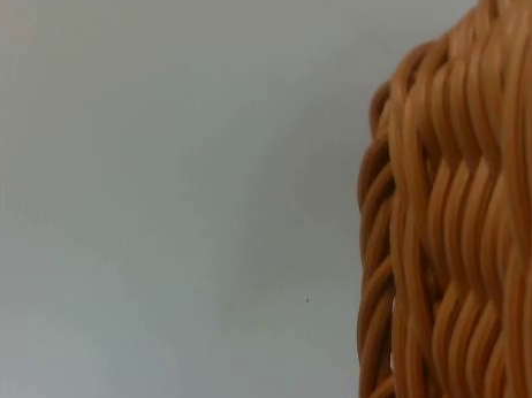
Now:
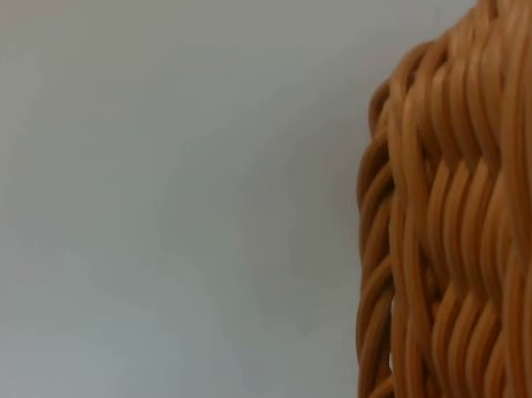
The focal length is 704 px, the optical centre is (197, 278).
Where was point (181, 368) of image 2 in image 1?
[115, 353]
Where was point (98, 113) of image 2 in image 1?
[12, 116]
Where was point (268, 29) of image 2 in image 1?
[172, 26]
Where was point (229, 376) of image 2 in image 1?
[163, 357]
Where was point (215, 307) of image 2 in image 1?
[144, 292]
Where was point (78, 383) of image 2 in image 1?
[15, 374]
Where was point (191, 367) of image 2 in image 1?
[125, 351]
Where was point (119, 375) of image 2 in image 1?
[54, 363]
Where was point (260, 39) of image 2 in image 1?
[165, 36]
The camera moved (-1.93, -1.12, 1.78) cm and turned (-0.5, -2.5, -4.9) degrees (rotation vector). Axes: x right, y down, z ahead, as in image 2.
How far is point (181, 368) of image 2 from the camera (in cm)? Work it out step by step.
In image 1: (115, 353)
Lens distortion: small
Corrected for the turn = (115, 353) rotated by (0.5, 2.5, 4.9) degrees = (140, 341)
Parallax in x = 140 - 181 = -41 px
Pixels from centre = 140 - 197 = -57 px
Depth = (focal length * move right - pixels from centre * move ahead) / parallax = (704 * (-1.93) - (-57) * 1.78) / (-41) = (-1358.72 - (-101.46)) / (-41) = -1257.26 / (-41) = 30.7 cm
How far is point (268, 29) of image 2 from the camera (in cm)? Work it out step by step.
In image 1: (172, 26)
Lens distortion: small
Corrected for the turn = (172, 26) rotated by (0.5, 2.5, 4.9) degrees = (225, 19)
Parallax in x = 225 - 268 = -43 px
Pixels from centre = 225 - 197 = 28 px
Depth = (focal length * move right - pixels from centre * move ahead) / parallax = (704 * (-1.93) - 28 * 1.78) / (-43) = (-1358.72 - 49.84) / (-43) = -1408.56 / (-43) = 32.8 cm
